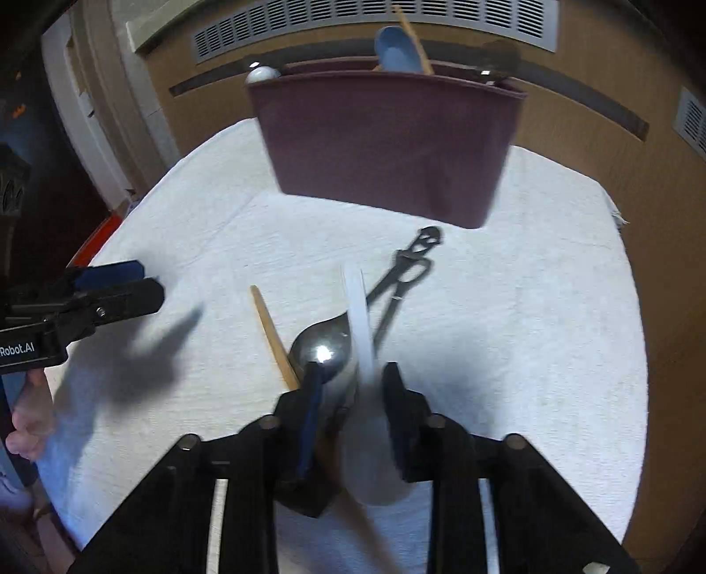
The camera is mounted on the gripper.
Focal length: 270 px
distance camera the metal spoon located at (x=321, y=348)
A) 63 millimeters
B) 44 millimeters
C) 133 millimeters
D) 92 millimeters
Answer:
C
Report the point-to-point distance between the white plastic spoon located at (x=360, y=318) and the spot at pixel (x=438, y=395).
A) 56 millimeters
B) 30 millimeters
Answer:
A
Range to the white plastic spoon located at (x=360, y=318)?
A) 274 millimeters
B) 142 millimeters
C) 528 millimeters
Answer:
B
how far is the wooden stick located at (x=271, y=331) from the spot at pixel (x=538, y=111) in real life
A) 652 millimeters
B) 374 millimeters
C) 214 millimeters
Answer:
B
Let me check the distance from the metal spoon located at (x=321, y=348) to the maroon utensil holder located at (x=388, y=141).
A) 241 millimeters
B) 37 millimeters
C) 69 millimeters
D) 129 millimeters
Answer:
D
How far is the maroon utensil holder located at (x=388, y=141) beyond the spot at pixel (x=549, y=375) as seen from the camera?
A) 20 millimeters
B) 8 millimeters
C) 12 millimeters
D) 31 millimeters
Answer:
D
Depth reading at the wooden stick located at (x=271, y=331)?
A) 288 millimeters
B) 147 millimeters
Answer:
B
